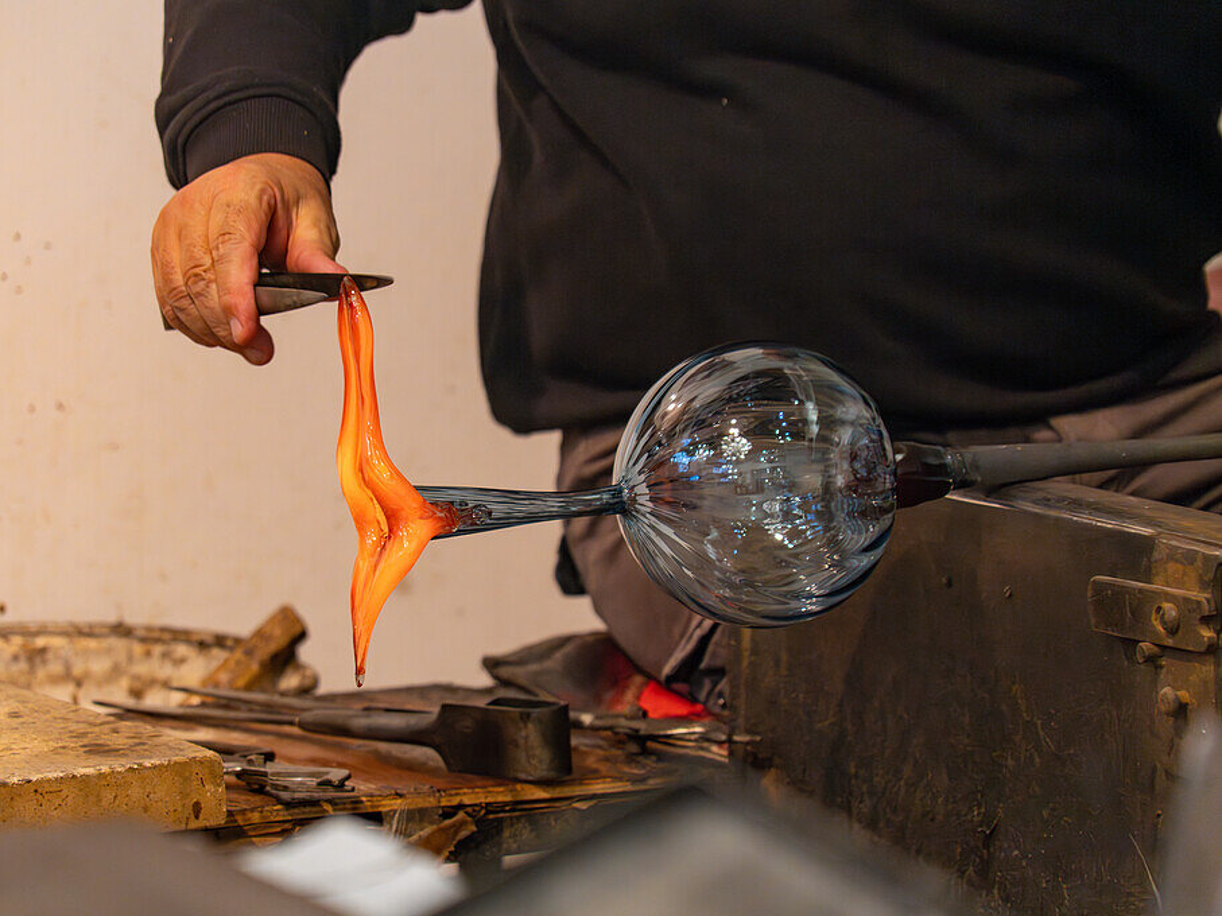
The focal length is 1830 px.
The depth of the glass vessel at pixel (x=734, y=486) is 88.6 cm.
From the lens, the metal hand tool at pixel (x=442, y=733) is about 111.6 cm away.
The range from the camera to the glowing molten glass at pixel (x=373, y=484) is 87.3 cm.
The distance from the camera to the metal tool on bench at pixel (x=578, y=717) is 121.7 cm.
